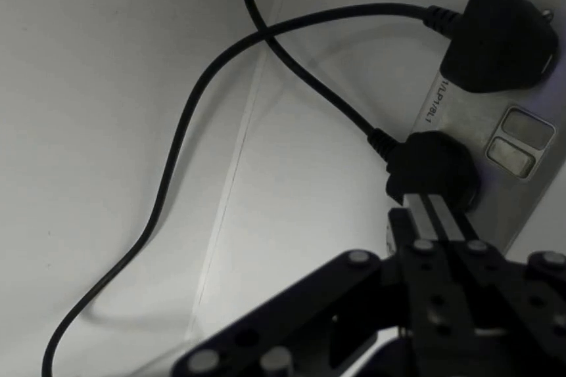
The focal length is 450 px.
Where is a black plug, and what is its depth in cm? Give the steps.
Location: (504, 40)
Edges: (450, 29), (553, 59)
Apparent span = sqrt((553 - 450)^2 + (59 - 29)^2) = 107 px
True span: about 5.2 cm
Distance from the camera = focal length * true span / apparent span = 450 * 5.2 / 107 = 21.9 cm
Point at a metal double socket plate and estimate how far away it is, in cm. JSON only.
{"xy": [518, 127], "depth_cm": 23.5}
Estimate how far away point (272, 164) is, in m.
0.39
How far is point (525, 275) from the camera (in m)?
0.12
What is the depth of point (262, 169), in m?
0.40
